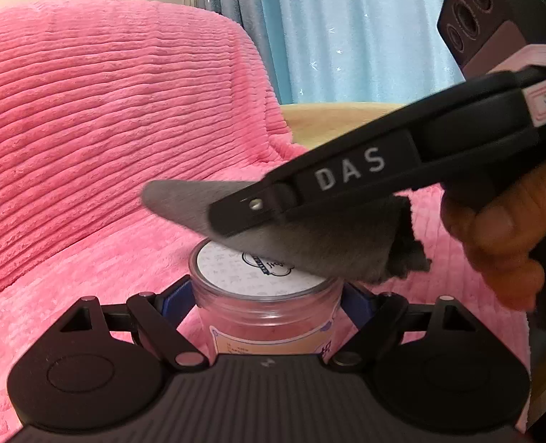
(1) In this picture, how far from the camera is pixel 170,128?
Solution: 406 millimetres.
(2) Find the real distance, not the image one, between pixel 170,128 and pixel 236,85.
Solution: It comes to 254 millimetres.
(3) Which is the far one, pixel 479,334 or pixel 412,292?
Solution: The more distant is pixel 412,292.
